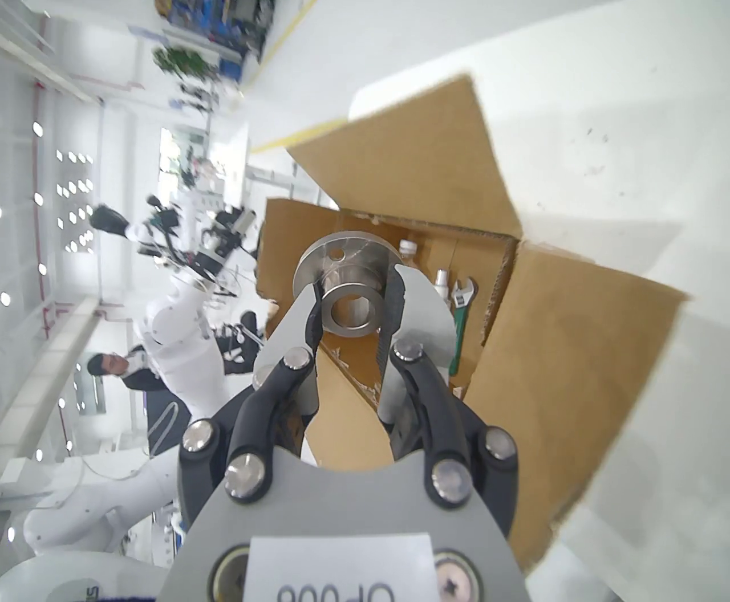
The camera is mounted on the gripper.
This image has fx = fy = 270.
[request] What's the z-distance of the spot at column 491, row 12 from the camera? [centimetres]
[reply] About 99.6 cm.
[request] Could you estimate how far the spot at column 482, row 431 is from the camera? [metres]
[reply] About 0.071 m.
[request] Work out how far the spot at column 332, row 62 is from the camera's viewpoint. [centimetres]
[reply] About 214.5 cm.
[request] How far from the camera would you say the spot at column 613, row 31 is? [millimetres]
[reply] About 250 mm.
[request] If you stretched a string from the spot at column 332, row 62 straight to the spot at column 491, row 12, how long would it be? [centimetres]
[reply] About 154.8 cm.
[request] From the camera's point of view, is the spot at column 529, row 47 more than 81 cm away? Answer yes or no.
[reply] No.
